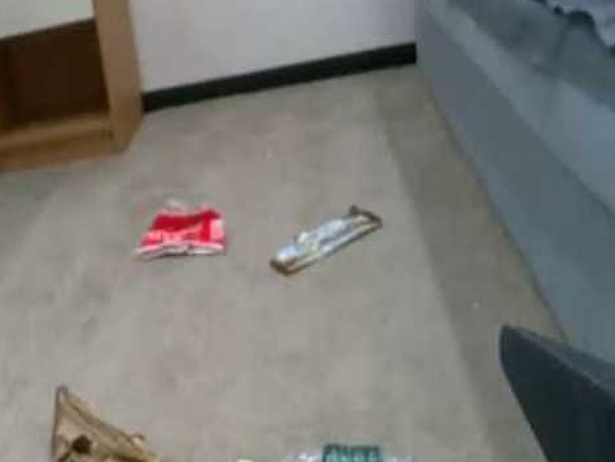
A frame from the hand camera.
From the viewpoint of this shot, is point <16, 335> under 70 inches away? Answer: yes
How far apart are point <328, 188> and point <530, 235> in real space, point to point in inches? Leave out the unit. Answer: 18.5
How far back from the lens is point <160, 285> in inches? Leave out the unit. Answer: 42.7
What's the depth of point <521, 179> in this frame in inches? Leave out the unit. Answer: 37.6
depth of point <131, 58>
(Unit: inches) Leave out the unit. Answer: 73.7
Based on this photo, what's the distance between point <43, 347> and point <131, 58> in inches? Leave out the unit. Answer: 41.6
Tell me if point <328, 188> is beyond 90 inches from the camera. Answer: no
